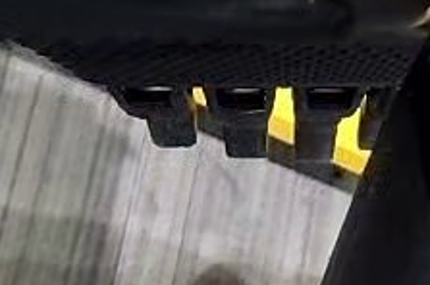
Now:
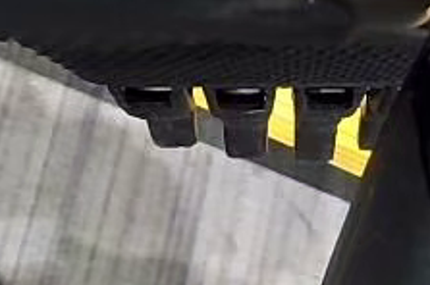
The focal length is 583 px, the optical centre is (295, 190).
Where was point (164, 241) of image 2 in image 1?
[82, 200]
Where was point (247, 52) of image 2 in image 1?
on the gripper
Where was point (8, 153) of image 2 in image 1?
out of view
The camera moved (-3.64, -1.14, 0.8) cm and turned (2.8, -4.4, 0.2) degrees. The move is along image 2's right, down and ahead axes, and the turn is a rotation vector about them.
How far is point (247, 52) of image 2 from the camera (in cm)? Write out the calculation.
In image 1: it moves with the camera, so can't triangulate
Depth by eye ≈ 8.8 cm
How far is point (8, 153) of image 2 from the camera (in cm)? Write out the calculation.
In image 1: out of view, so can't triangulate
Depth by eye ≈ 56.1 cm
